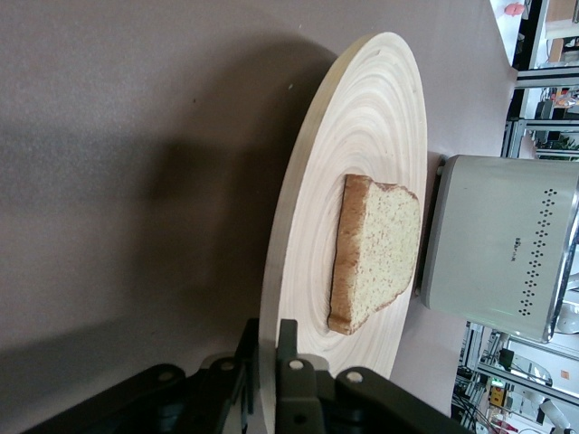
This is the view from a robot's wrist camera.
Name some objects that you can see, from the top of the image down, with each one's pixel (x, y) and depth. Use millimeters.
1. bread slice: [378, 236]; 270 mm
2. white toaster: [501, 244]; 460 mm

